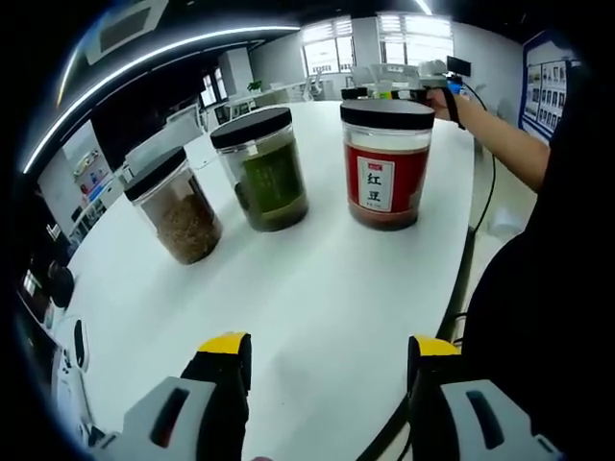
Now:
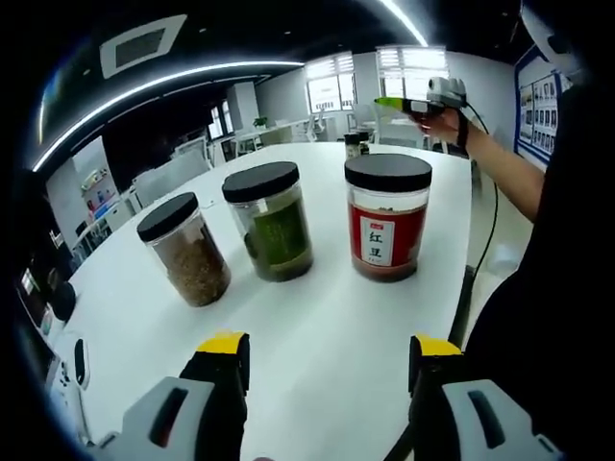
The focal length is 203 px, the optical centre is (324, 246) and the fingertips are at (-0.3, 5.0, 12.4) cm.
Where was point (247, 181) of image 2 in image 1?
[236, 126]
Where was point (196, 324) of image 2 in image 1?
[187, 281]
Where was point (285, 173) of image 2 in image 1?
[276, 115]
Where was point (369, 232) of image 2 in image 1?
[367, 174]
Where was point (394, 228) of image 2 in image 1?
[394, 168]
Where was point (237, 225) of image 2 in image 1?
[228, 176]
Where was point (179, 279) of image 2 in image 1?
[168, 236]
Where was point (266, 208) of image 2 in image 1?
[256, 151]
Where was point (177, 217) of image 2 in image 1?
[163, 170]
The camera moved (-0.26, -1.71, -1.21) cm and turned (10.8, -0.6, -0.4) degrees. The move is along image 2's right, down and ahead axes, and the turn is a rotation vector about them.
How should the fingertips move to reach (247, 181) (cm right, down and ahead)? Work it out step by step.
Match in image 1: (236, 126)
Lens distortion: too large to triangulate
Depth by eye: about 17.6 cm
Right of the camera: about -7.3 cm
Down from the camera: about -6.1 cm
Offset = (right, down, depth) - fingertips = (-7.3, -6.1, 17.6) - (-0.3, 5.0, 12.4) = (-7.0, -11.1, 5.2) cm
Between the fingers? no
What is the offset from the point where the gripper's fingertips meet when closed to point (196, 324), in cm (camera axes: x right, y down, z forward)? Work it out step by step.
Match in image 1: (187, 281)
Lens distortion: too large to triangulate
Depth by eye: about 19.3 cm
Right of the camera: about -15.1 cm
Down from the camera: about 9.2 cm
Offset = (right, down, depth) - fingertips = (-15.1, 9.2, 19.3) - (-0.3, 5.0, 12.4) = (-14.8, 4.2, 6.9) cm
Between the fingers? no
